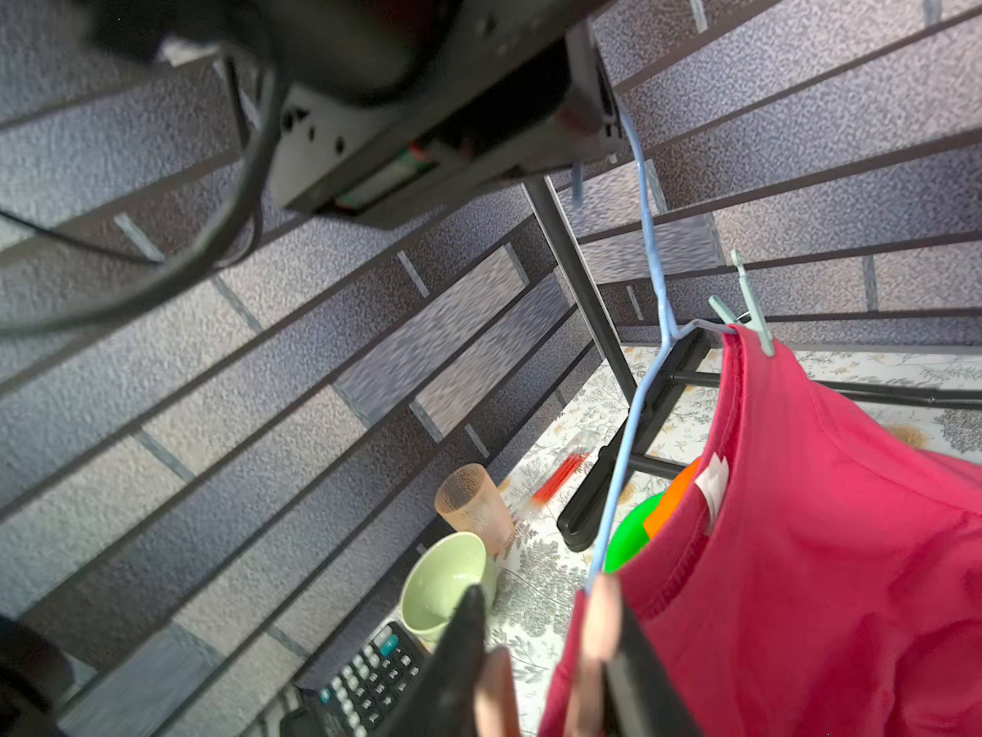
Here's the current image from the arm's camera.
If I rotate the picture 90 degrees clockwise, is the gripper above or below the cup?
below
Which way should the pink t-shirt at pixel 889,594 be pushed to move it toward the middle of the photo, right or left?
left
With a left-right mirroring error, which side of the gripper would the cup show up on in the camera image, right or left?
right
